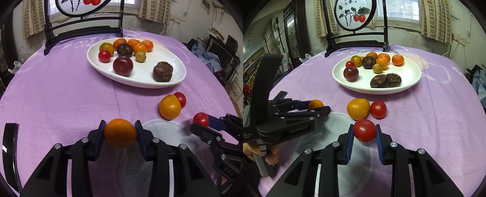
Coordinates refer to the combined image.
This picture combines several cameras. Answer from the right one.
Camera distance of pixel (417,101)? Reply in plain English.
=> Around 7.3 inches.
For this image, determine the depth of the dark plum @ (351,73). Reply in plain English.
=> About 8.7 inches.
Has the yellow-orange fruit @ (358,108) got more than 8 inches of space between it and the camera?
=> no
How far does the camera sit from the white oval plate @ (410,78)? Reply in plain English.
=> Somewhere near 9.0 inches.
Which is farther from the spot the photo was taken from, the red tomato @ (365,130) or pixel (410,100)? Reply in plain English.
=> I think pixel (410,100).
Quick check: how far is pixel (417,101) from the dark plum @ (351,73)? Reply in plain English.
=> Just about 6.7 inches.
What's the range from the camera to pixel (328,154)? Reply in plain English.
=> About 2.4 inches from the camera.
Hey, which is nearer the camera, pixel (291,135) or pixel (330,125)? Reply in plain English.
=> That's pixel (291,135).
